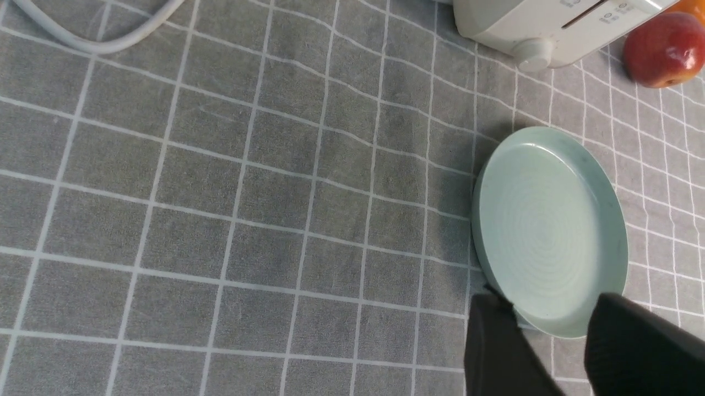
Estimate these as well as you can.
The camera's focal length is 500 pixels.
Measured from the camera, the surface at (47, 369) is twenty-five centimetres away.
Seen from the camera, the surface at (468, 289) lies further off than the surface at (678, 342) by about thirty-two centimetres.
Along the camera's viewing axis, the surface at (222, 58) is thirty-three centimetres out.
The surface at (358, 248) lies at roughly thirty-six centimetres from the camera.
The surface at (618, 164) has a depth from the camera of fifty-nine centimetres.
From where the picture was taken, the surface at (60, 163) is about twenty-seven centimetres away.
The segment joining the surface at (47, 369) and the surface at (618, 164) has a length of fifty-nine centimetres.
